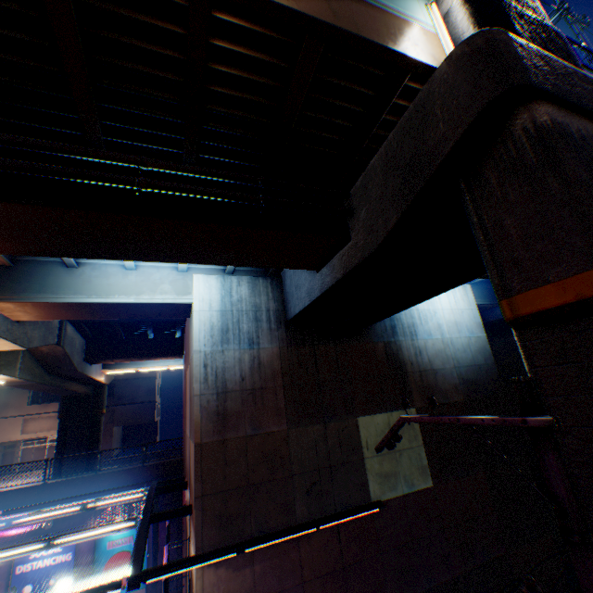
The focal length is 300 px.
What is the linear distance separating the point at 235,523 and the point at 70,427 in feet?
76.9

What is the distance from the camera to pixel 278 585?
9.15 meters

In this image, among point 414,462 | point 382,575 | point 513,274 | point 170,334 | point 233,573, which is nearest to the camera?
point 513,274

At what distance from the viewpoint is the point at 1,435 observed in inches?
1244

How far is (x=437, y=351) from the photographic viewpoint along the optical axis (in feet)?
48.2

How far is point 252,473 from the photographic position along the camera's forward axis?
391 inches

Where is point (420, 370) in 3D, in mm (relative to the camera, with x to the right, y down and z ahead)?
(5802, 3455, 13906)

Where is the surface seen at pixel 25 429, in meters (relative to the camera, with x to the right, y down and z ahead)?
(-29.85, 14.64, 32.66)

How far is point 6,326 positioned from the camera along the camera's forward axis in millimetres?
9984

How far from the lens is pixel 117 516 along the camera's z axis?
17.3 meters

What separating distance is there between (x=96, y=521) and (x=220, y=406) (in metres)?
14.2

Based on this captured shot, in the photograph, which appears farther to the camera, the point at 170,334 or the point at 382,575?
the point at 170,334

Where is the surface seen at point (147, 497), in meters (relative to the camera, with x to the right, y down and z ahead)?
(-5.62, 7.58, 11.21)

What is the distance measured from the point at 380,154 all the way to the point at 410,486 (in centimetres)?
1221

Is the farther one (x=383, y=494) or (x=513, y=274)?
(x=383, y=494)

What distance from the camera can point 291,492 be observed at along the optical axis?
1016 centimetres

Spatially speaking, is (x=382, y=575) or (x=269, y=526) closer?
(x=269, y=526)

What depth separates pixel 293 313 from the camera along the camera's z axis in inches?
457

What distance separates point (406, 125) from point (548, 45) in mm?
3030

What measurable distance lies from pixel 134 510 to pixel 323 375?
15351 mm

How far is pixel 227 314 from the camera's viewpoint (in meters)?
11.5

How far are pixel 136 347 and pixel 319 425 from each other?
14.6m

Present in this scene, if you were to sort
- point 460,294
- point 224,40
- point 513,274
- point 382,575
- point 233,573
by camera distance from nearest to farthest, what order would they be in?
1. point 513,274
2. point 224,40
3. point 233,573
4. point 382,575
5. point 460,294
